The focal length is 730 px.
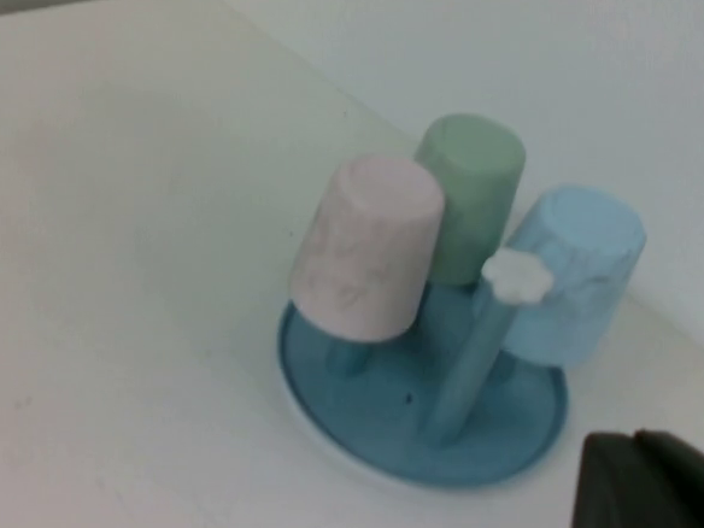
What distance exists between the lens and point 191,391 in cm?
41.2

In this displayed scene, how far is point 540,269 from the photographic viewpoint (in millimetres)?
341

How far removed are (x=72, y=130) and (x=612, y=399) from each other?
43.8cm

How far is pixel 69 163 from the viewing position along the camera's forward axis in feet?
1.765

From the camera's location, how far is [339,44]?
26.99 inches

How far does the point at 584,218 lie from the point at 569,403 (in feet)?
0.500

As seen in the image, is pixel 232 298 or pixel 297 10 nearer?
pixel 232 298

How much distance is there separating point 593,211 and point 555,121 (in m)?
0.202

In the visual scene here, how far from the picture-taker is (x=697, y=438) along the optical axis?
0.468 m

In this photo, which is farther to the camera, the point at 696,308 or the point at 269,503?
the point at 696,308

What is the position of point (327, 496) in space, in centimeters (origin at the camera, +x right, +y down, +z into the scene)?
(-1.3, 12.3, 38.4)

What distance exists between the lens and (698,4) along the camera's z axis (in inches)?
17.76

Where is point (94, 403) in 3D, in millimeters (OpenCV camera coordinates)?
(-139, 75, 392)

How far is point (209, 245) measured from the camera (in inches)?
19.87

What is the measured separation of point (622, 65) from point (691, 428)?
242mm

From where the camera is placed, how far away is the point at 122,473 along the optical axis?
1.198 ft

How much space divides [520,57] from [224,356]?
0.317 m

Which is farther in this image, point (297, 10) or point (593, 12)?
point (297, 10)

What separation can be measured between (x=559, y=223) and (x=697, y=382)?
0.222 meters

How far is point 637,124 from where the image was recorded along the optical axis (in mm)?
508

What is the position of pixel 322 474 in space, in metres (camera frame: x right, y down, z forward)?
(-0.016, 0.114, 0.393)
